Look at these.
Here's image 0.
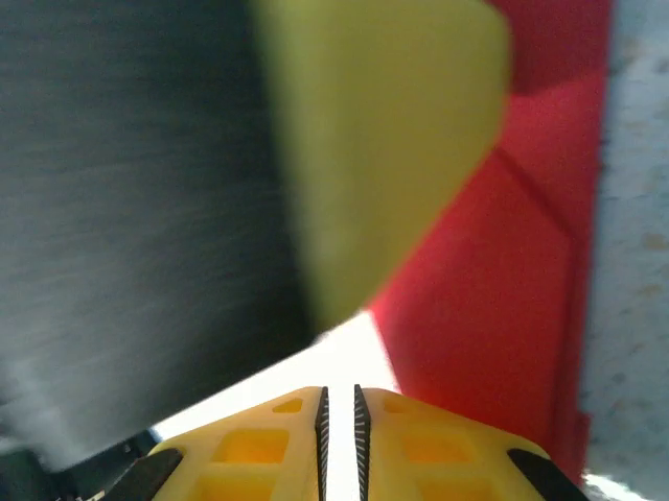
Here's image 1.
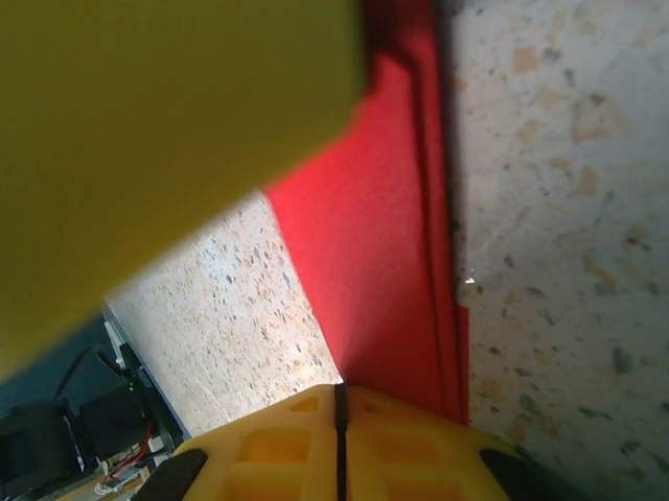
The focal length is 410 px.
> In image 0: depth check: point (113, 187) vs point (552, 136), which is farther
Point (552, 136)
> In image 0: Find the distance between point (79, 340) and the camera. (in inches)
~1.4 inches
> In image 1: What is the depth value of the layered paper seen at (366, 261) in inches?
~2.9 inches
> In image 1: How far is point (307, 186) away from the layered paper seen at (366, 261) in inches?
~0.7 inches
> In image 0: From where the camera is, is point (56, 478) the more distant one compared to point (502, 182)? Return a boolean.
True
